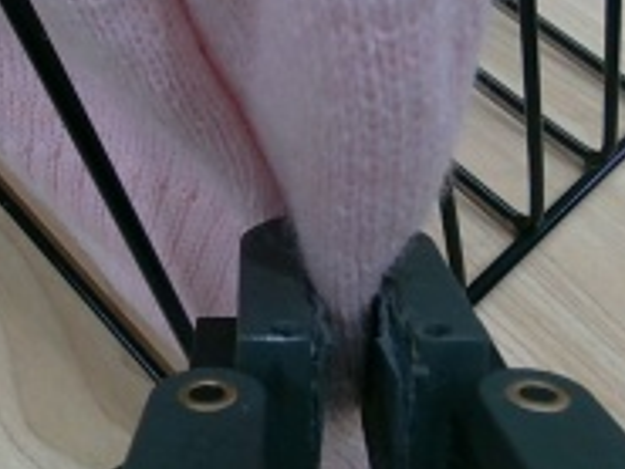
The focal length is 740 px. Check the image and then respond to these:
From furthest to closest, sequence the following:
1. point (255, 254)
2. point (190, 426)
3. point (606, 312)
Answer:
point (606, 312)
point (255, 254)
point (190, 426)

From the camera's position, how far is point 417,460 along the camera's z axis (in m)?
0.077

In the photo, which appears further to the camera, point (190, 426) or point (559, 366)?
point (559, 366)

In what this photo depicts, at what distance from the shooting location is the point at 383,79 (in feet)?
0.229

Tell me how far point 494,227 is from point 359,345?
0.367 feet

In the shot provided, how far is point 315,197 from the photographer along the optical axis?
0.266 ft

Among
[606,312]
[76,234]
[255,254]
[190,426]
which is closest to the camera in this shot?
[190,426]

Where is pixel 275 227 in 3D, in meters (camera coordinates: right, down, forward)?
(-0.005, -0.001, 0.100)

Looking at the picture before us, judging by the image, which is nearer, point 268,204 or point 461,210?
point 268,204

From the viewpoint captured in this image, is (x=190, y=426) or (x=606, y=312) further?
(x=606, y=312)

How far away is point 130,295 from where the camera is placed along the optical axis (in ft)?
0.539

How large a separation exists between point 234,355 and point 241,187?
0.026 m

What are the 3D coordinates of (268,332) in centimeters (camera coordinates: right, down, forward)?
(-0.5, 1.0, 7.7)

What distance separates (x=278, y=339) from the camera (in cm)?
7.6

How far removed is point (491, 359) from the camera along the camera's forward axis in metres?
0.077

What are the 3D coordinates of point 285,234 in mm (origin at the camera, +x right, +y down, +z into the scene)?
(-4, 0, 98)

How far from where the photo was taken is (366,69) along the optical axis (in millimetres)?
69

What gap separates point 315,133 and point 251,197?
0.089 ft

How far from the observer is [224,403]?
0.224ft

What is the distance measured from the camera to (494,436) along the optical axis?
0.066m

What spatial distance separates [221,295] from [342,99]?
6.2cm

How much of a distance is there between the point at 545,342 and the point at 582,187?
0.156 ft
